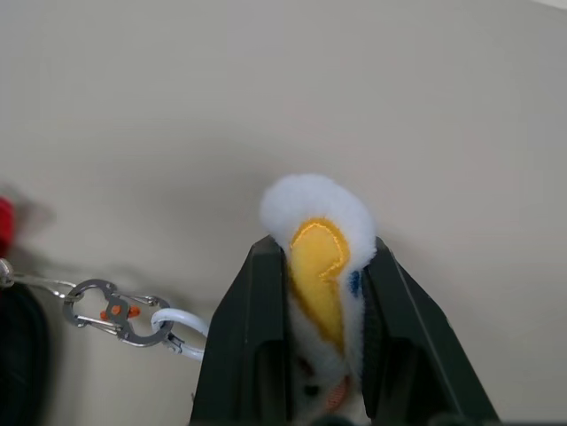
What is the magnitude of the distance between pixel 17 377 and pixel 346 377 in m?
0.104

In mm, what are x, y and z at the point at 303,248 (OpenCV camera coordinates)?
(5, 7, 73)

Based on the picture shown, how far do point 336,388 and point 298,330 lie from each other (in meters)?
0.014

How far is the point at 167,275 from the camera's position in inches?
4.78

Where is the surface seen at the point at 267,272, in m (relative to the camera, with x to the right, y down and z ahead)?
(-0.002, 0.011, 0.068)

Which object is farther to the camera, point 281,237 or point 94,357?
point 94,357

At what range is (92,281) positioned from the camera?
120 mm

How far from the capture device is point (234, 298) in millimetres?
64

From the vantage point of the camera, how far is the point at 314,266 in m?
0.070

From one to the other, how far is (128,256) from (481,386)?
0.370 feet

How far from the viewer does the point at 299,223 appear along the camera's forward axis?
77 millimetres

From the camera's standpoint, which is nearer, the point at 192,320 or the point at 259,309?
the point at 259,309

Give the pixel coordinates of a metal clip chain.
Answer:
(110, 311)

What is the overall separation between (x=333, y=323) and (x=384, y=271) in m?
0.014

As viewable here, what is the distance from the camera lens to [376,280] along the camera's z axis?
0.066 m

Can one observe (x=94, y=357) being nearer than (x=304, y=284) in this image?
No

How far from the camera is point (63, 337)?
0.114 metres

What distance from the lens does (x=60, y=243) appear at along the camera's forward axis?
0.130 m
